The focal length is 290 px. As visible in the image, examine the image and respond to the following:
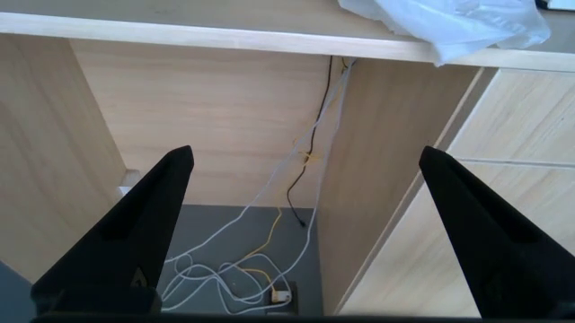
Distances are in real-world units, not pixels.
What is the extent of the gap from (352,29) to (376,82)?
0.38m

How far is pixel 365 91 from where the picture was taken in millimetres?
705

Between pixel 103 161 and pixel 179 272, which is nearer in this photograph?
pixel 103 161

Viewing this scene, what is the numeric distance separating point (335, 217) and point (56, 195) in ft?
2.46

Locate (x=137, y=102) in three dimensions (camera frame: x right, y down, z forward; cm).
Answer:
(-46.6, -19.3, 90.6)

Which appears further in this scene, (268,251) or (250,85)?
(268,251)

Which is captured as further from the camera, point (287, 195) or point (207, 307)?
point (287, 195)

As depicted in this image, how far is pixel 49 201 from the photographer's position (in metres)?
0.74

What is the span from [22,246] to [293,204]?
85.7 centimetres

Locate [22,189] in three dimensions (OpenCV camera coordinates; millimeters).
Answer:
(-589, 49, 661)

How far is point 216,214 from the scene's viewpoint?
125.9 centimetres

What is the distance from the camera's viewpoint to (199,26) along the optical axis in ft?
0.83

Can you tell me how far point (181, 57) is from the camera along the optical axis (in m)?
0.81

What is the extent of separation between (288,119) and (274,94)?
0.335 feet

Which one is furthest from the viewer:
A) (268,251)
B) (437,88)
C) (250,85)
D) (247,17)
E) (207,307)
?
(268,251)

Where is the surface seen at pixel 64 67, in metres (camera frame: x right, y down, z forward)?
(-0.576, -0.251, 0.761)

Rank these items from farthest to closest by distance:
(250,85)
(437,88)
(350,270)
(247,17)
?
(250,85), (350,270), (437,88), (247,17)

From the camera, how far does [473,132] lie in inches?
13.73

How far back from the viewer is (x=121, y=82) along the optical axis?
859mm

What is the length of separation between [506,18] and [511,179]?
25.1cm

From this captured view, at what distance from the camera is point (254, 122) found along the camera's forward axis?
968 mm

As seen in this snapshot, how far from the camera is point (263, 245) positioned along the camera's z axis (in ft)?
3.88

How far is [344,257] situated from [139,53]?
0.77 metres
